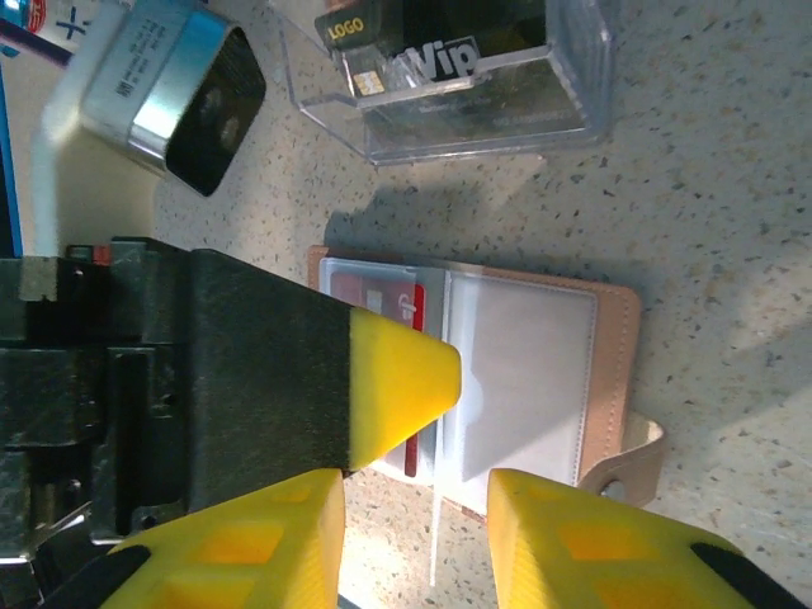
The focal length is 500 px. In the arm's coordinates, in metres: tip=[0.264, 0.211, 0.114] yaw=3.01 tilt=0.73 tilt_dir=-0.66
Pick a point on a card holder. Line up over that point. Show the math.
Card holder: pixel (619, 368)
Where the gripper would land: (584, 385)
Offset right in the picture ≈ 0.011 m
Offset up in the picture ≈ 0.008 m
Picture right, in the arm's axes = (cos(yaw), sin(yaw)) = (cos(3.01), sin(3.01)) = (-0.991, 0.131)
Picture up, in the arm's axes = (-sin(yaw), cos(yaw)) = (-0.131, -0.991)
Move = offset right * picture right + offset up * picture up = 0.011 * (-0.991, 0.131) + 0.008 * (-0.131, -0.991) = (-0.012, -0.006) m
Goal = tip + move = (0.264, 0.211) + (-0.012, -0.006) = (0.252, 0.205) m
Distance to move = sqrt((-0.012)^2 + (-0.006)^2) = 0.013 m
Lined up to begin with (within 0.02 m)? 0.013 < 0.02, so yes
